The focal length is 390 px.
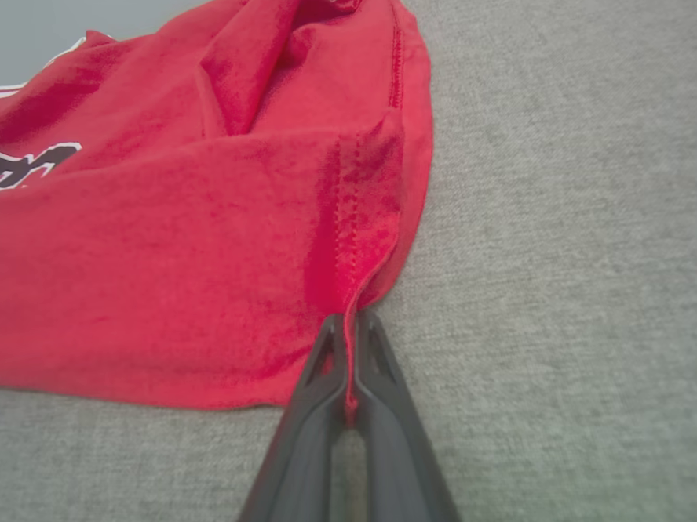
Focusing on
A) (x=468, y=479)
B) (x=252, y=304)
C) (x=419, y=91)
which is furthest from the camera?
(x=419, y=91)

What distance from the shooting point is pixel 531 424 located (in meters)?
0.076

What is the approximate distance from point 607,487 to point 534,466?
1.3 centimetres

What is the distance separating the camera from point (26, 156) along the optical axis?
0.190 metres

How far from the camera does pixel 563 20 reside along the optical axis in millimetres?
159

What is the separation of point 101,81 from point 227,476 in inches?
9.03

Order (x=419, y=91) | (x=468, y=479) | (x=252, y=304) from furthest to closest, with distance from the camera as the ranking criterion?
(x=419, y=91), (x=252, y=304), (x=468, y=479)

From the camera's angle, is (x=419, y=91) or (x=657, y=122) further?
(x=419, y=91)

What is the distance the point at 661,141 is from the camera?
0.109 m

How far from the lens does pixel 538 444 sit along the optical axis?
7.4 centimetres

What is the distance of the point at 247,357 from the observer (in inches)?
3.78

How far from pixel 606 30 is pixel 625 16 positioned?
13 millimetres

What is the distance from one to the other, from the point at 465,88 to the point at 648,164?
6.6cm

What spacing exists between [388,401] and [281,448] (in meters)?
0.021

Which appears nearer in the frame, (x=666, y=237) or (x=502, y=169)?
(x=666, y=237)

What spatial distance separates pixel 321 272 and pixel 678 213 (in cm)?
9.0

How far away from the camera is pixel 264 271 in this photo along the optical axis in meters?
0.102

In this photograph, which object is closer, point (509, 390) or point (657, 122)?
point (509, 390)

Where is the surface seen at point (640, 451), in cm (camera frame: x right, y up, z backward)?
(5.5, -3.6, -7.0)

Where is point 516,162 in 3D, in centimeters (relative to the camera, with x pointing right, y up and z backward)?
(4.9, 2.9, -11.6)

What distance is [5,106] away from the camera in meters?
0.208

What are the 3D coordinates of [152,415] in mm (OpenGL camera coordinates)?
(-52, -41, -98)

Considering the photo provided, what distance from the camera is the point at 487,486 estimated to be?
0.072 meters
